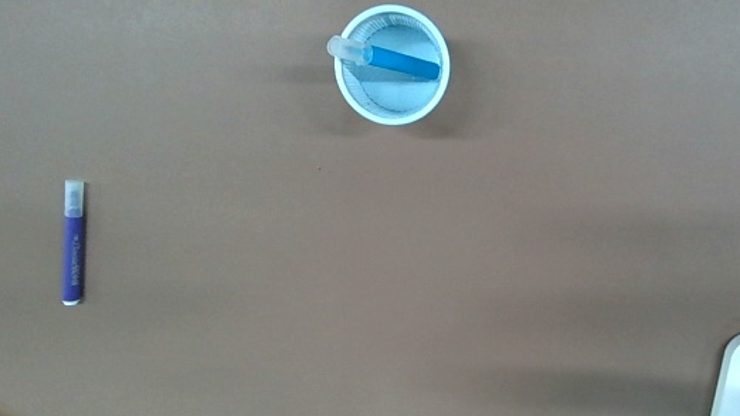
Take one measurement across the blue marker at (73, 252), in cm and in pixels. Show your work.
Physical size ≈ 12.9 cm
Opposite edges: (73, 181), (73, 304)
Size in pixels = 304 - 181 = 123 px
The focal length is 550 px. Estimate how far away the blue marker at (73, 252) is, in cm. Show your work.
Depth = focal length * physical size / size in pixels = 550 * 12.9 / 123 = 57.7 cm
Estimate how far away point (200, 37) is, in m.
0.507
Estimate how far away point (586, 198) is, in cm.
56.1
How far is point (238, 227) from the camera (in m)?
0.558
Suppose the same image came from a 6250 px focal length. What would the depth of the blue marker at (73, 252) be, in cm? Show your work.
Depth = focal length * physical size / size in pixels = 6250 * 12.9 / 123 = 655.5 cm
